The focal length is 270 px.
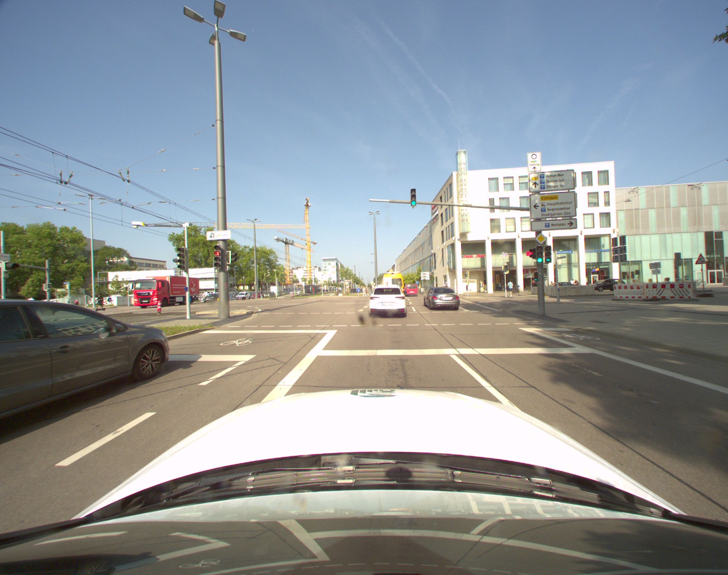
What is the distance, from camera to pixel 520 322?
1065 centimetres

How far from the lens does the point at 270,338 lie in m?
8.12

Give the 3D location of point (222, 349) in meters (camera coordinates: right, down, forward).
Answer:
(-3.73, 1.59, 6.91)

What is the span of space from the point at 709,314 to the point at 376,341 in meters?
12.8

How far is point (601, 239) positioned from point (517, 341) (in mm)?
56451

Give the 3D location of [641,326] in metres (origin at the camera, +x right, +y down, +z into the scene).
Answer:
(8.55, 1.27, 8.53)

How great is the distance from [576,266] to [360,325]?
176 feet

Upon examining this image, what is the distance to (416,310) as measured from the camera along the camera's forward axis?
16579 millimetres

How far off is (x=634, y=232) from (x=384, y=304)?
5919cm

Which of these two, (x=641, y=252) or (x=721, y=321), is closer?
(x=721, y=321)

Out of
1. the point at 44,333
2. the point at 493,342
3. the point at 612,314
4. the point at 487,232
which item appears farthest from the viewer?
the point at 487,232

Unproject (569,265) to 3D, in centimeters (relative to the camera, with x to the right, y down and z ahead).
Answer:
(3588, -360, 4882)

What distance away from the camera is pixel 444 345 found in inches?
272

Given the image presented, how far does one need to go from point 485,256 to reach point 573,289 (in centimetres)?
2528

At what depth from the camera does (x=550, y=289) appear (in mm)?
25970

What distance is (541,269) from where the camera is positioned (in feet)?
168

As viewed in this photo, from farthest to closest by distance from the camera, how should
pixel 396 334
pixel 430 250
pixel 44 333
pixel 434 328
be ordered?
pixel 430 250 > pixel 434 328 > pixel 396 334 > pixel 44 333

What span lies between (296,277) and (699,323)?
7281 centimetres

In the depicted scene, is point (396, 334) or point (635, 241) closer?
point (396, 334)

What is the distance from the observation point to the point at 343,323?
11.1 m

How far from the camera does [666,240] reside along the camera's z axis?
47.6m

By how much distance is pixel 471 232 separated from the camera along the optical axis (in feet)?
154

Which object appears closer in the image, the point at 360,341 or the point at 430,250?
the point at 360,341
